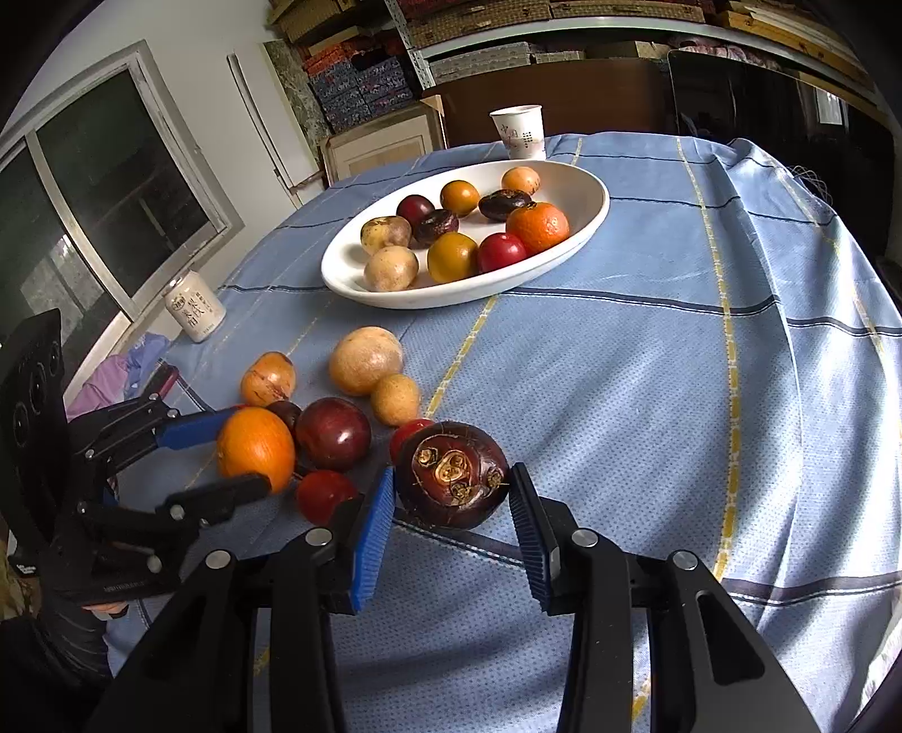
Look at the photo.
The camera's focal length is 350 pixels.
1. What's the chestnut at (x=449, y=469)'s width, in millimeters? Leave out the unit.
39
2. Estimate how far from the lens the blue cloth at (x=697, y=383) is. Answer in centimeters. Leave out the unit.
14.7
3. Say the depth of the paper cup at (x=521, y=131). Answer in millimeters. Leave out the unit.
369
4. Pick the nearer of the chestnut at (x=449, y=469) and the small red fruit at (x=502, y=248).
chestnut
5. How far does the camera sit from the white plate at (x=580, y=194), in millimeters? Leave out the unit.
262
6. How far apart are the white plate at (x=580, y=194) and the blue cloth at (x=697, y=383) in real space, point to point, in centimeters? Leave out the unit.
20.5
